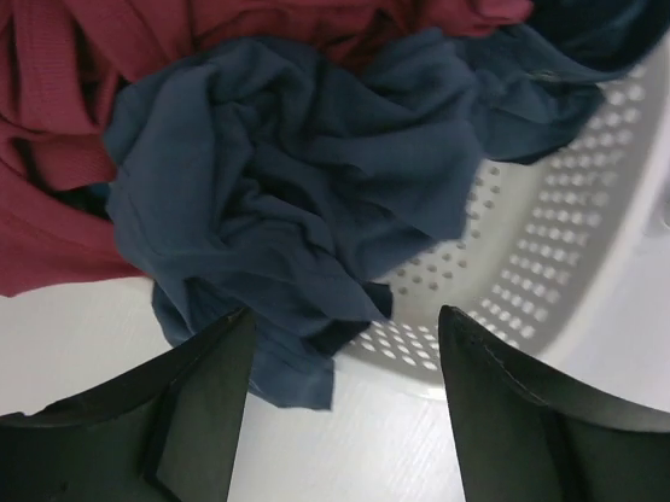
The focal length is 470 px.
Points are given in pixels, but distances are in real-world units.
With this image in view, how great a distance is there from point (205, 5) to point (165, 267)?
106 millimetres

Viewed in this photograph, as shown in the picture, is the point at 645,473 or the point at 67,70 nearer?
the point at 645,473

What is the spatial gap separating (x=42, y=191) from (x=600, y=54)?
25.9 centimetres

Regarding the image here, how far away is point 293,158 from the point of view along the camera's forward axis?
0.659ft

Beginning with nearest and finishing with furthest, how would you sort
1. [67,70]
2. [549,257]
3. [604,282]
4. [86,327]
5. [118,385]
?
[118,385] < [67,70] < [604,282] < [549,257] < [86,327]

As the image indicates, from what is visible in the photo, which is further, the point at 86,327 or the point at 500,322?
the point at 86,327

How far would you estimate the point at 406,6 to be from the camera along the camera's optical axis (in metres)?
0.217

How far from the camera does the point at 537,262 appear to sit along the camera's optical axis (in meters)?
0.277

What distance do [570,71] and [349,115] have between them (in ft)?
0.378

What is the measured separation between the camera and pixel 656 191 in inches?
9.03

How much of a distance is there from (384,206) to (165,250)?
87 millimetres

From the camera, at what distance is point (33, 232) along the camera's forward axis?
7.77 inches

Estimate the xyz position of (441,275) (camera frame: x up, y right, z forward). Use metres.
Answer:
(-0.016, 0.070, 0.311)

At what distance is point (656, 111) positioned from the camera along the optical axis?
0.231 meters

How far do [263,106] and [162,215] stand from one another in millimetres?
63

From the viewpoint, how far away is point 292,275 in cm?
18.8

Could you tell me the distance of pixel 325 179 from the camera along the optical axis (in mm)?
202

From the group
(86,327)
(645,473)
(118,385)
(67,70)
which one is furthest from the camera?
(86,327)

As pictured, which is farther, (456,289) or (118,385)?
(456,289)

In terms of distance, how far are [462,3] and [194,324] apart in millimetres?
179

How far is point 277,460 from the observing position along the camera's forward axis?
322 mm

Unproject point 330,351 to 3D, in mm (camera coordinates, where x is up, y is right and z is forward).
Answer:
(-47, -2, 219)

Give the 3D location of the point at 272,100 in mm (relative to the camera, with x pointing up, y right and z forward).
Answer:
(63, -26, 197)
